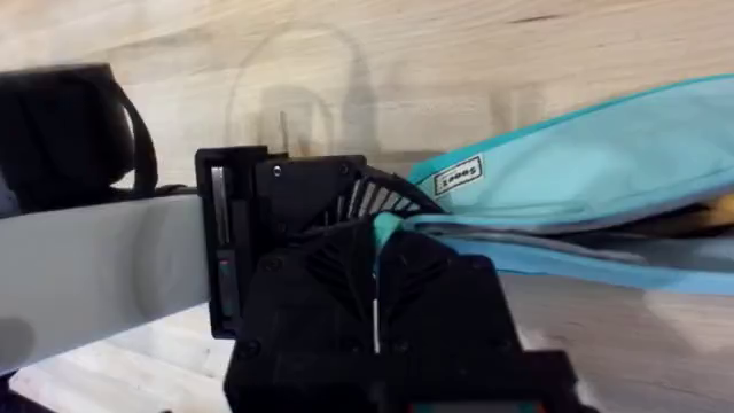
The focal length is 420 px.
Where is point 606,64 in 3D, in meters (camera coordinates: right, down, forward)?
(0.144, -0.084, 0.257)

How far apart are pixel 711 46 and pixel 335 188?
0.22 meters

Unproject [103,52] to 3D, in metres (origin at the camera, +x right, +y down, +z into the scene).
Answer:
(-0.323, -0.179, 0.505)

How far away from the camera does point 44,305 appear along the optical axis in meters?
0.16

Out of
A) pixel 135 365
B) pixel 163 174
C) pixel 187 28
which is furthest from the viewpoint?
pixel 135 365

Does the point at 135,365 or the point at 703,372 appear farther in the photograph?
the point at 135,365

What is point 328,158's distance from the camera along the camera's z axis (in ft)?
0.71

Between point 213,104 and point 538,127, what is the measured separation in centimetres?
31.6

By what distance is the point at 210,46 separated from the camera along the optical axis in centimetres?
41.8

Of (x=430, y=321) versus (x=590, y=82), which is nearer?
(x=430, y=321)

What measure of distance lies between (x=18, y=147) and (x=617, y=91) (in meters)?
0.31

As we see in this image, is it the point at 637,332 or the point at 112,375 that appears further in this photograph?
the point at 112,375

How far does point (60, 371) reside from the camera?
23.52 inches

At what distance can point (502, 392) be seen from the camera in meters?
0.10

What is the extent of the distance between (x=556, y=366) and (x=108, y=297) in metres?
0.17

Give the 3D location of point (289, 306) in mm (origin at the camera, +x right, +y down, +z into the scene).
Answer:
(-25, 32, 125)

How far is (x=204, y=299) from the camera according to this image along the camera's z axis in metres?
0.21

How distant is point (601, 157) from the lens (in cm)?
21.3

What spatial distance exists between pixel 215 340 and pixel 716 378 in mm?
417

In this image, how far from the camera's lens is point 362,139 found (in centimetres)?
34.2

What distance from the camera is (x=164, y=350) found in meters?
0.48

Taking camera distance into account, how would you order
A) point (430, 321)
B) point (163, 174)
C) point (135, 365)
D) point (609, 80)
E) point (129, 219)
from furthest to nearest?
point (135, 365)
point (163, 174)
point (609, 80)
point (129, 219)
point (430, 321)

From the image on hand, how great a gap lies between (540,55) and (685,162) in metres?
0.12
